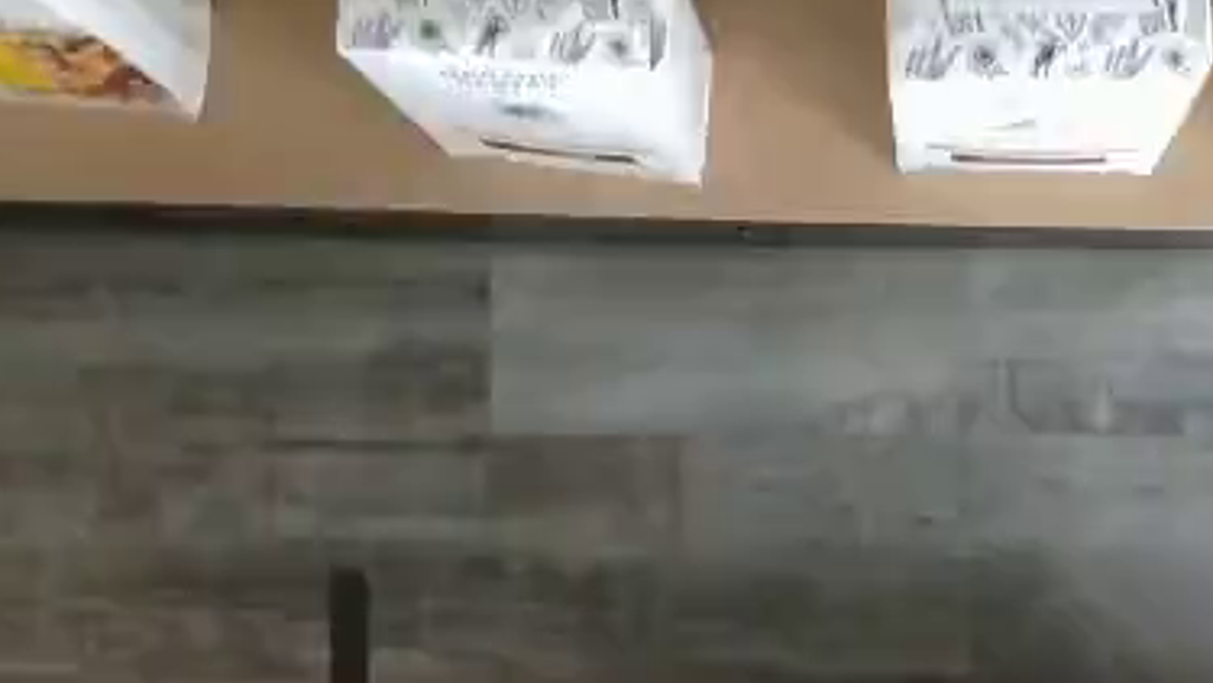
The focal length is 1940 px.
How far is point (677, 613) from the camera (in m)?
0.988
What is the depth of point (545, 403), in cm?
99.2
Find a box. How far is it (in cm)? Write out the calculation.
Position in the image: (1052, 27)
Edge pixels: (891, 40), (1211, 40)
Size in the image = 1211 − 891 = 320 px
Physical size ≈ 12.0 cm
Distance from the camera = focal length × physical size ÷ size in the image = 1940 × 12.0 ÷ 320 = 72.8 cm
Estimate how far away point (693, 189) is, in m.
0.919
